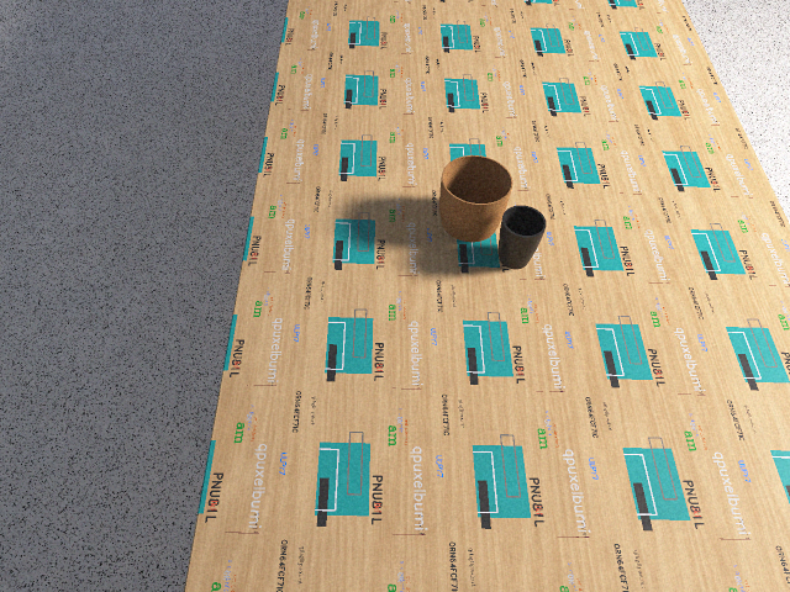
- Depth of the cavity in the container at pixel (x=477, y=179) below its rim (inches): 3.2 inches
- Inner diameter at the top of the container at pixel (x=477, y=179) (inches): 3.8 inches
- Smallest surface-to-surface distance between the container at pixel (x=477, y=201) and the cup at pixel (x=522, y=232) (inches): 0.5 inches
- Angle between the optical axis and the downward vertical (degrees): 37°
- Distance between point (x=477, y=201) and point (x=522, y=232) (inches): 4.2 inches
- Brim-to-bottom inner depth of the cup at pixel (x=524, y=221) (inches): 2.8 inches
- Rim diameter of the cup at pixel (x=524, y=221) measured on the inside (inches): 2.1 inches
